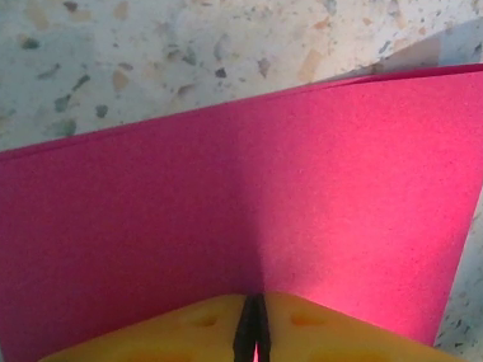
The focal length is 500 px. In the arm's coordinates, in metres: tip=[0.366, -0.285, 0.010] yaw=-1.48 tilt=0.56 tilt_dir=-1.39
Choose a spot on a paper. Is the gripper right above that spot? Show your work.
Paper: pixel (331, 193)
Where the gripper would land: (251, 313)
Gap right in the image ≈ 0.014 m
Gap up in the image ≈ 0.023 m
Image right, in the arm's axes = (cos(yaw), sin(yaw)) = (cos(-1.48), sin(-1.48)) = (0.091, -0.996)
Image up, in the arm's axes = (-sin(yaw), cos(yaw)) = (0.996, 0.091)
Move = gap right * image right + gap up * image up = 0.014 * (0.091, -0.996) + 0.023 * (0.996, 0.091) = (0.024, -0.012) m
New position = tip + move = (0.366, -0.285) + (0.024, -0.012) = (0.390, -0.297) m
Distance to move = sqrt(0.024^2 + (-0.012)^2) = 0.027 m
Lined up (within 0.02 m)? 0.027 >= 0.02, so no
